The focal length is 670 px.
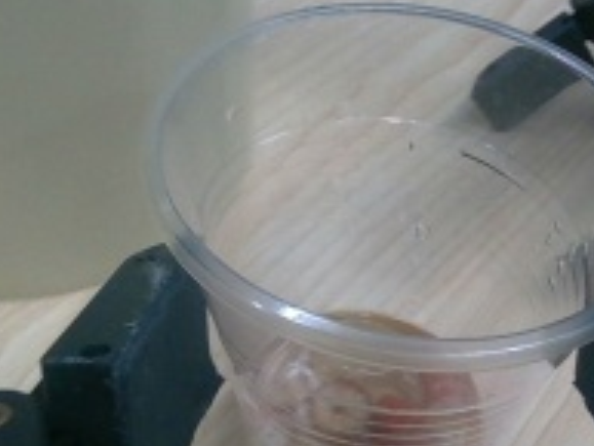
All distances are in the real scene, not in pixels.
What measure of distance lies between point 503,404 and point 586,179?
1.52 inches

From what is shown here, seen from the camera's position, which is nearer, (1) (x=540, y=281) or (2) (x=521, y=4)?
(1) (x=540, y=281)

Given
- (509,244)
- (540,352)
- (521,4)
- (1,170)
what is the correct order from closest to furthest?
(540,352), (509,244), (1,170), (521,4)

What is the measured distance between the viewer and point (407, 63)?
0.107 meters

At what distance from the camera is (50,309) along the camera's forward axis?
0.180 meters

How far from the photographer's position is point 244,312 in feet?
0.230

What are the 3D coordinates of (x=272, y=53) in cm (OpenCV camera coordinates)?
(-0.3, -2.5, 10.1)

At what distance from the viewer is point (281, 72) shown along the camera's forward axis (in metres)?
0.104

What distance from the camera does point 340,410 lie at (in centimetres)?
7.6

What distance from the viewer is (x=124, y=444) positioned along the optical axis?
0.235 ft

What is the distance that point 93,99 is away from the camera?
0.148 meters

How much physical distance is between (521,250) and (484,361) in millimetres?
57

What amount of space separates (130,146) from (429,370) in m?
0.114

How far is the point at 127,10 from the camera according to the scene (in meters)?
0.138

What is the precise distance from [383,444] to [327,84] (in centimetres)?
5.8

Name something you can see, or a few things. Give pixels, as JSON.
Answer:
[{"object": "cup", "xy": [407, 281]}]

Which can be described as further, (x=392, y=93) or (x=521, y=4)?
(x=521, y=4)

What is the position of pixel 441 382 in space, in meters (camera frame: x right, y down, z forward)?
(0.015, 0.017, 0.069)
